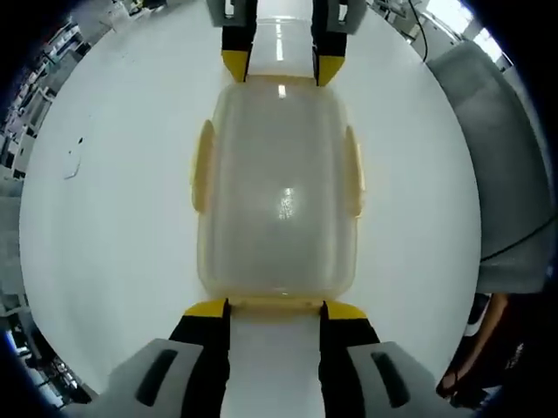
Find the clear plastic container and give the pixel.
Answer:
(277, 187)

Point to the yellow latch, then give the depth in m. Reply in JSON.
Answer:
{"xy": [275, 303], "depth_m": 0.121}

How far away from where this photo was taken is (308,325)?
0.123 meters

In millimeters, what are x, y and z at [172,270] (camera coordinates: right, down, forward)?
(-81, 43, 125)

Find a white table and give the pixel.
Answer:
(113,200)

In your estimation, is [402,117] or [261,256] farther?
[402,117]

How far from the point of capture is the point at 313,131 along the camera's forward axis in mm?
138

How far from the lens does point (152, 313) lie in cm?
12.0

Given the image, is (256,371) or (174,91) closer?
(256,371)

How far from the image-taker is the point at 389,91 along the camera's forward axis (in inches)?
5.85

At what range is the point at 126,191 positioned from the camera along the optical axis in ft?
0.425

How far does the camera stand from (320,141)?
0.137m

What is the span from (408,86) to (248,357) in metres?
0.358

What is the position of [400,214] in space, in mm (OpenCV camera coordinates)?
(109, -1, 133)

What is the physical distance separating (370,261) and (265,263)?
83 mm

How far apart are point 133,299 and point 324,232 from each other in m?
0.179

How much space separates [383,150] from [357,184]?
48 mm

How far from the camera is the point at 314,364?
119 mm

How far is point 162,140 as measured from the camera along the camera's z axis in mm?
135
